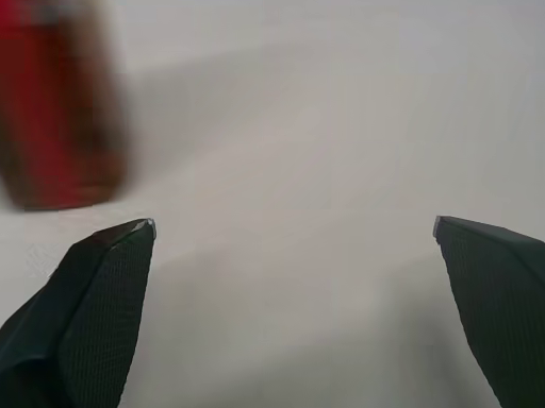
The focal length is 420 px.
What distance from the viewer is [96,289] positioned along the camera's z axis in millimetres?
68

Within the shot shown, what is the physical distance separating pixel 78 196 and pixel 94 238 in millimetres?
64

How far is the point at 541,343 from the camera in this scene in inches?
2.61

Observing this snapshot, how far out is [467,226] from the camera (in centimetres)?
8.9

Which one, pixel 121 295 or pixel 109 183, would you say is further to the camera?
pixel 109 183

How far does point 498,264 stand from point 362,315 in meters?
0.035

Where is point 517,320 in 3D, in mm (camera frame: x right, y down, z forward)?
(41, 20, 72)

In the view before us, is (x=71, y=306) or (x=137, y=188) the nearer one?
(x=71, y=306)

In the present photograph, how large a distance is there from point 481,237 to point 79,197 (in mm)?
116

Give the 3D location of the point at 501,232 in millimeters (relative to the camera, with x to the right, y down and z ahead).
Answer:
(45, 6, 83)

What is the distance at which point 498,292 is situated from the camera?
7.7cm

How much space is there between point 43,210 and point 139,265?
0.069 metres

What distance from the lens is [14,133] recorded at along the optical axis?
0.115 m

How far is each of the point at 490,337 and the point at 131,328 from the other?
6.8 centimetres

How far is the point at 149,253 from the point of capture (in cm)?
9.1

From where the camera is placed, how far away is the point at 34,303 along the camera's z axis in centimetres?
6.2

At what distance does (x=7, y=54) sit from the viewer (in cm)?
10.0

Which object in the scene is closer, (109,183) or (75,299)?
(75,299)

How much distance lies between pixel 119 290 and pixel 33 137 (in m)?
0.068

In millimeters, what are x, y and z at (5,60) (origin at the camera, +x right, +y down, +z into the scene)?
(-66, -36, 101)

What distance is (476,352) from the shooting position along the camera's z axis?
8.4 cm

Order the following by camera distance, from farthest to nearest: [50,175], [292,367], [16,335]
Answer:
1. [50,175]
2. [292,367]
3. [16,335]

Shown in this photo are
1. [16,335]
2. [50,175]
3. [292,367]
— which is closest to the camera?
[16,335]
